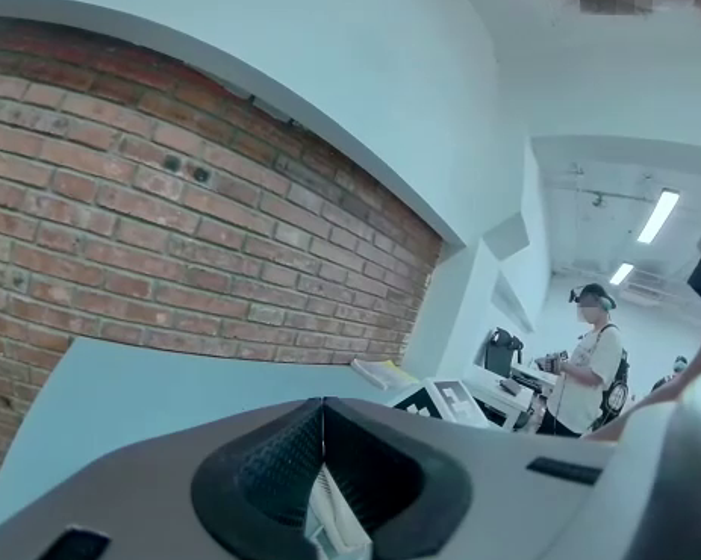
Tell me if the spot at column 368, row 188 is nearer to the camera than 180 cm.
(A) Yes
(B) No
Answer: (A)
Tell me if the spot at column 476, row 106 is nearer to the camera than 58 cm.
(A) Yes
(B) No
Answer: (B)
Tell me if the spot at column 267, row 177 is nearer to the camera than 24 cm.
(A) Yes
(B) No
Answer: (B)
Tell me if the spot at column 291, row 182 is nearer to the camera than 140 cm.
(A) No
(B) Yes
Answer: (B)
